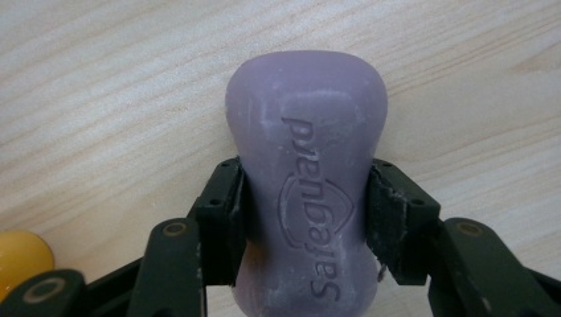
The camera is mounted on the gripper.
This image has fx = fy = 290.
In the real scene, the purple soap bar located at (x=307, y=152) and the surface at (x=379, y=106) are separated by 2.4 centimetres, point to point.
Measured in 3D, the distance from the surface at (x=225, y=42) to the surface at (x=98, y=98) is 5.3 centimetres.
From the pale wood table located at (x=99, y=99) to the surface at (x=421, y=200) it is 11.5 centimetres.
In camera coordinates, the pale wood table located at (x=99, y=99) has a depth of 10.8 centimetres.
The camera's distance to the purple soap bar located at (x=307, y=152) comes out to 7.3 centimetres.
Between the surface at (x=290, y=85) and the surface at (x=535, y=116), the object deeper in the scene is the surface at (x=535, y=116).
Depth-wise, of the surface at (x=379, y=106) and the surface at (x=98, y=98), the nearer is the surface at (x=379, y=106).
